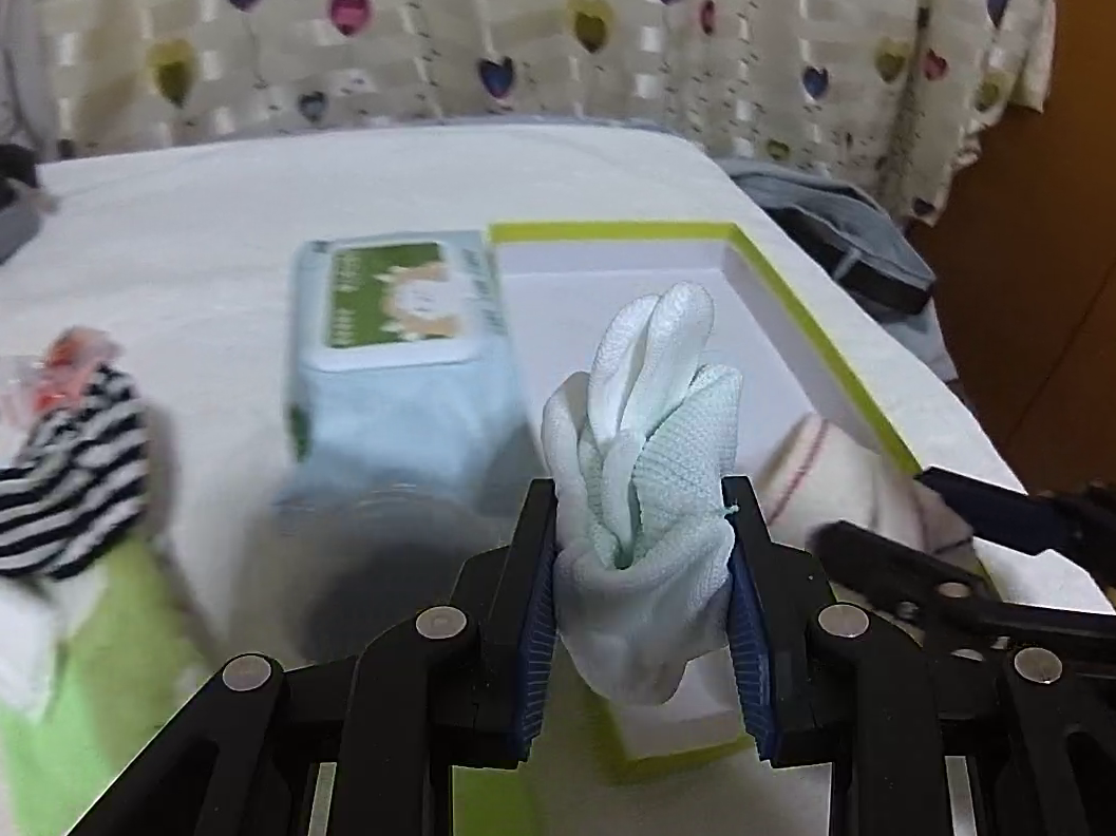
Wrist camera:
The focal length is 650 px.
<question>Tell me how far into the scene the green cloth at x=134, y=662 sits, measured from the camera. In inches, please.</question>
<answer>About 5.2 inches.</answer>
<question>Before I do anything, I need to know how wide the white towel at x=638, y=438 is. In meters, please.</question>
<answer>About 0.029 meters.</answer>
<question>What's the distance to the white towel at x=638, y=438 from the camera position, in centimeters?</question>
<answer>About 11.3 centimeters.</answer>
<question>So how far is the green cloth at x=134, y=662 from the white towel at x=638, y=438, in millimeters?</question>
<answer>About 172 millimeters.</answer>
